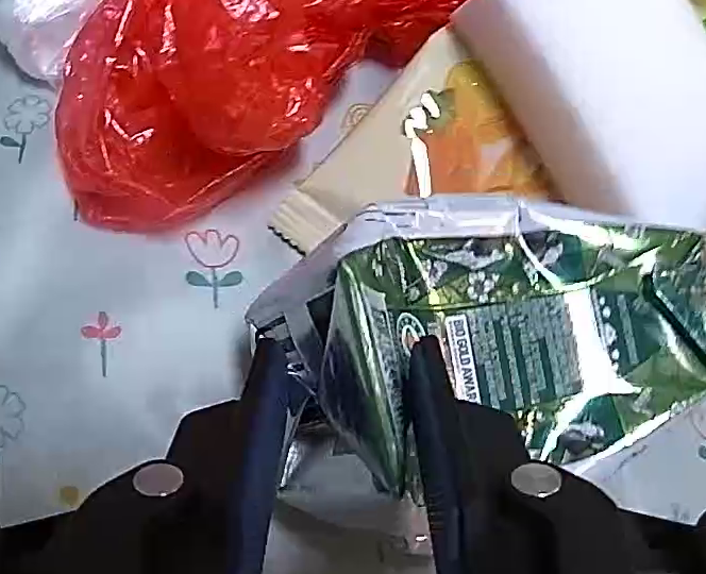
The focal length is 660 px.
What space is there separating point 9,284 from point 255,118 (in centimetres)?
8.2

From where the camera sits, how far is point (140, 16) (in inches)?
5.75

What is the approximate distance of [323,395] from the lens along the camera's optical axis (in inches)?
4.62

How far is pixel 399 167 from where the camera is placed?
0.591ft

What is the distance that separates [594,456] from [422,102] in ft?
0.358

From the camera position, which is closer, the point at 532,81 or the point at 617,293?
the point at 617,293

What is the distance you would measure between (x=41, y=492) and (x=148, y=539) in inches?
3.52

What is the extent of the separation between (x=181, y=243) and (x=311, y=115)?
0.169 ft

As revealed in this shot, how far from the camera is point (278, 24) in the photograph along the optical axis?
0.490 ft

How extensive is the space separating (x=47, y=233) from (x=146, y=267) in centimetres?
3.1

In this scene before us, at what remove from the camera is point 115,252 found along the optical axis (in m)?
0.172

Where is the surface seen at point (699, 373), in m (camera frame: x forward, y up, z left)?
(0.126, -0.021, -0.074)

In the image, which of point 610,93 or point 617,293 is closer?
point 617,293

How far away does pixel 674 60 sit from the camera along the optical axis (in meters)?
0.172

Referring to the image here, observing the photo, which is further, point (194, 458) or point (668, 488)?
point (668, 488)

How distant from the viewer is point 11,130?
7.11 inches

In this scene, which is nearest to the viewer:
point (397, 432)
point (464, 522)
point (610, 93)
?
point (464, 522)

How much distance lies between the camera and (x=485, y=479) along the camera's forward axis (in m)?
0.082

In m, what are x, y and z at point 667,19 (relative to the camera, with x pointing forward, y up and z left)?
(0.173, 0.079, -0.098)

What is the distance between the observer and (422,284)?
120 millimetres

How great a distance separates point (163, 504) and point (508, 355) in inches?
2.86

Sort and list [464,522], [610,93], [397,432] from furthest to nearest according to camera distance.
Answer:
[610,93] > [397,432] > [464,522]

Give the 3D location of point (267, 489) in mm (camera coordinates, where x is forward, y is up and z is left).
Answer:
(92, -30, 12)
